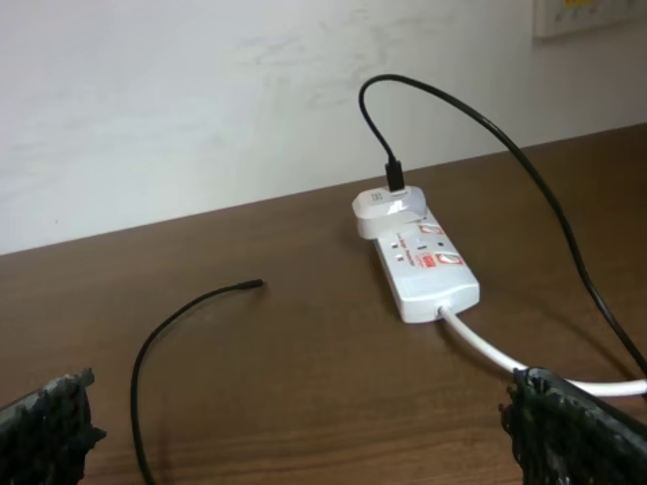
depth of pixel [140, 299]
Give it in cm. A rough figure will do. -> Measured from the camera, pixel [140, 299] is 45 cm away.
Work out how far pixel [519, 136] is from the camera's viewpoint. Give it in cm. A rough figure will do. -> The distance from the camera to pixel [519, 136] is 61 cm.
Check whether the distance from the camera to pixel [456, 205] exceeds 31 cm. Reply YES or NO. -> YES.
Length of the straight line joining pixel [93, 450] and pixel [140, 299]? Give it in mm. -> Pixel [93, 450] and pixel [140, 299] are 182 mm apart.
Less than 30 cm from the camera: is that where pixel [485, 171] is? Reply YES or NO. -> NO.
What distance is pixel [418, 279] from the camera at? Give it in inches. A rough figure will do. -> From the lens, pixel [418, 279] is about 14 in away.
